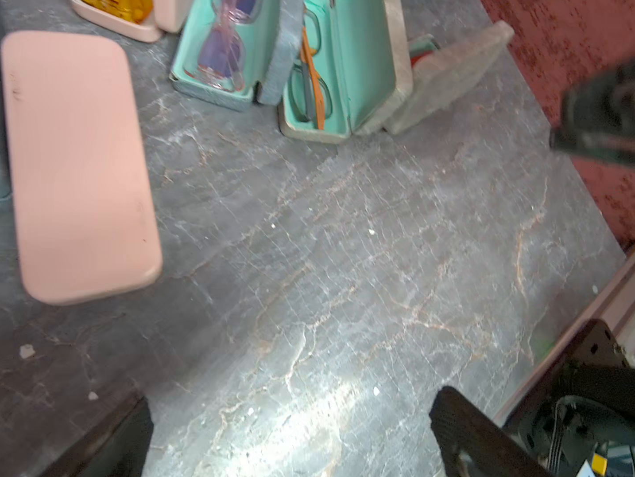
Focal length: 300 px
Question: Horizontally speaking, is the case located at (332, 76) right of the tool tip? Write 1 for yes and 0 for no.
Answer: 1

Question: how far is the case located at (332, 76) in front of gripper along the direction its pointing
Report lengths in metres. Digits only.
Answer: 0.273

